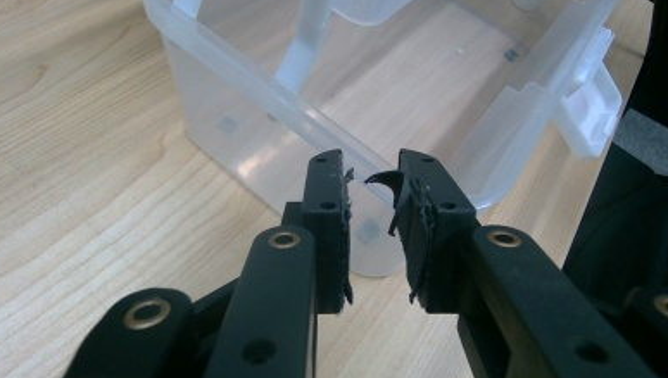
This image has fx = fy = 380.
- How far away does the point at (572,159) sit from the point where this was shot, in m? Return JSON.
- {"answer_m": 0.304}
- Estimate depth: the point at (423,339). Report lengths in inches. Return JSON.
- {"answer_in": 8.2}
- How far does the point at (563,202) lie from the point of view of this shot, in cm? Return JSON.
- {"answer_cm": 27.8}
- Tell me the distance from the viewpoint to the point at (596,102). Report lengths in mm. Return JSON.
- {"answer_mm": 239}
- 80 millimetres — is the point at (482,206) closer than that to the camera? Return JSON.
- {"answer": false}
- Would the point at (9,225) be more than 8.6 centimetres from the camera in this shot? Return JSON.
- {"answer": true}
